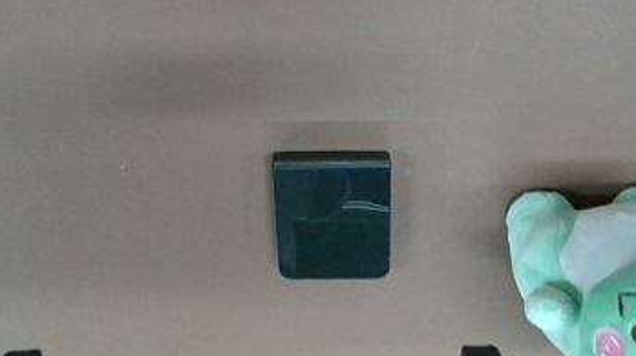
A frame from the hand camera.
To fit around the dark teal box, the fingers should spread 70 mm.
